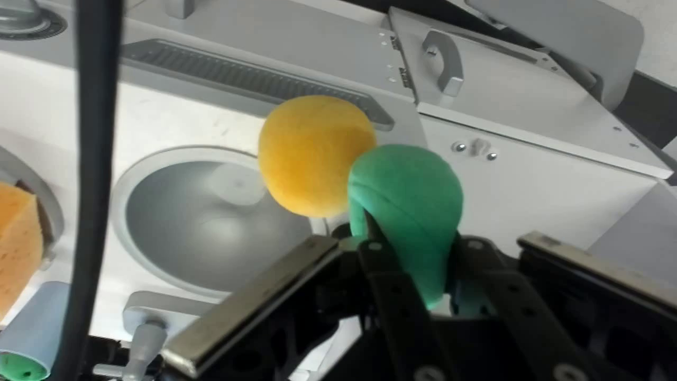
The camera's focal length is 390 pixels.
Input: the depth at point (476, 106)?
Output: 35.0 centimeters
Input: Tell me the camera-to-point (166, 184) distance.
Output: 29.2 centimeters
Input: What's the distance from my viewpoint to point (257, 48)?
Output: 31.7 centimeters
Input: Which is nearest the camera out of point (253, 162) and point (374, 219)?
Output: Point (374, 219)
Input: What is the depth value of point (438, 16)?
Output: 55.8 centimeters
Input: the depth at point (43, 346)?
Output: 31.6 centimeters
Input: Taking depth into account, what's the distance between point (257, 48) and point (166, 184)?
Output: 13.1 centimeters
